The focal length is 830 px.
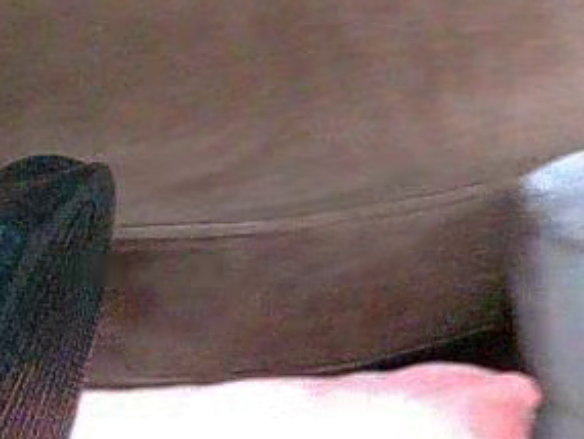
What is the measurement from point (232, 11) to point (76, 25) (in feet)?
0.233

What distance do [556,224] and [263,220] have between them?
12.4cm

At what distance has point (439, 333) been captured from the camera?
455mm

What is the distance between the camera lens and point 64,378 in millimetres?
87

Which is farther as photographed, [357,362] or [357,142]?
[357,362]

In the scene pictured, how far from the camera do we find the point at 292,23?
381mm

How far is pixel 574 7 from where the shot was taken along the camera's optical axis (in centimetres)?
40.9

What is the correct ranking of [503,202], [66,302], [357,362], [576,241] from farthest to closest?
1. [357,362]
2. [503,202]
3. [576,241]
4. [66,302]

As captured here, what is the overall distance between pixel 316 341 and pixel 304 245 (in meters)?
0.073

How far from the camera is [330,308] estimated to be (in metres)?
0.415

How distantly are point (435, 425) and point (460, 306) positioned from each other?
64 millimetres

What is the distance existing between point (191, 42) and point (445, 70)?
118 mm

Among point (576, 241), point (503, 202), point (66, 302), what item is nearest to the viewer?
point (66, 302)

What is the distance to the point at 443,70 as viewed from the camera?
0.379 metres

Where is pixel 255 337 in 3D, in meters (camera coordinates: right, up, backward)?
(-0.018, -0.057, -0.422)

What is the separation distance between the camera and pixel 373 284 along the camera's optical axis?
1.340 feet

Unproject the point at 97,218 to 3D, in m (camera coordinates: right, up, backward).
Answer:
(-0.023, 0.000, -0.098)

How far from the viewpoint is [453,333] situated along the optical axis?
459mm

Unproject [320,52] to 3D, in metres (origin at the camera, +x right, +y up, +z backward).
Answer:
(0.013, 0.076, -0.376)

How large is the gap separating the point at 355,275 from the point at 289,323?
4.2 cm

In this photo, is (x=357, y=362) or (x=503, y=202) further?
(x=357, y=362)

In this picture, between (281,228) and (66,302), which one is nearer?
(66,302)

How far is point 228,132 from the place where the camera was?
0.362 metres
